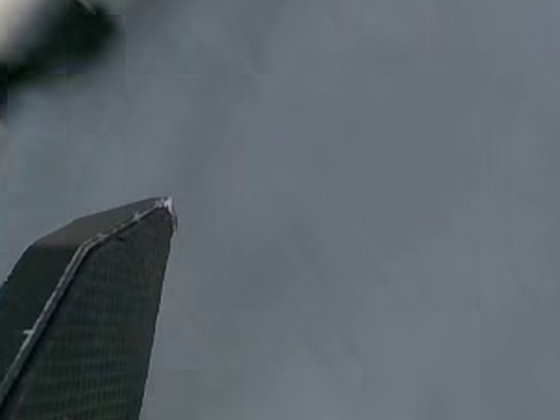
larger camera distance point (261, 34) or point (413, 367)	point (261, 34)
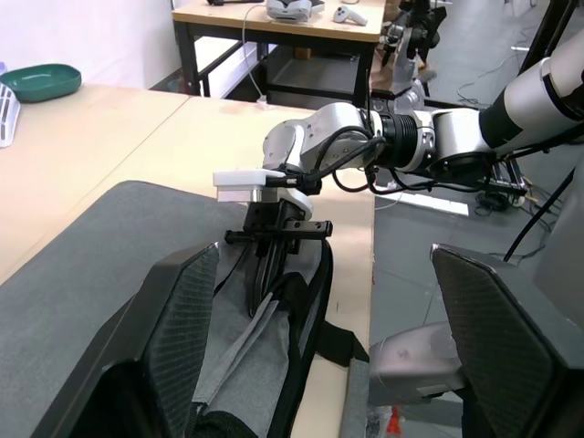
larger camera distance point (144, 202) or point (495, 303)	point (144, 202)
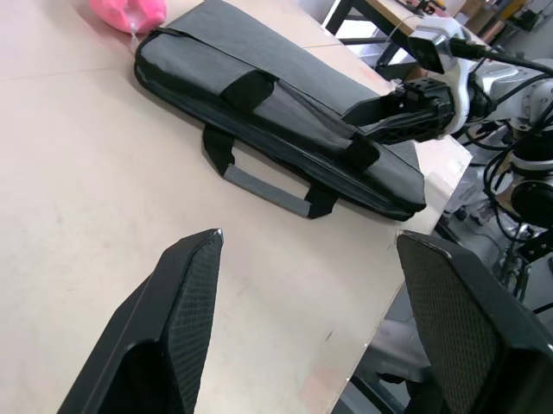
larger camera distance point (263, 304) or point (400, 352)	point (400, 352)
